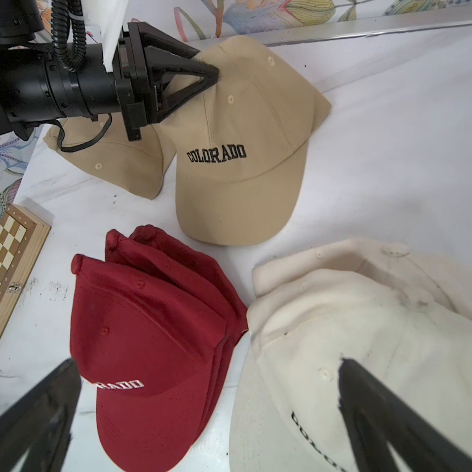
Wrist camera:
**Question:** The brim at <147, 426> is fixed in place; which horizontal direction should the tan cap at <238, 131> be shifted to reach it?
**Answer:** Left

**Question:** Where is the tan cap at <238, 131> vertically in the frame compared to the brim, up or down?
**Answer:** Up

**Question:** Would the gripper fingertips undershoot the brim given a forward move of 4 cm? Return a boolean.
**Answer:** True

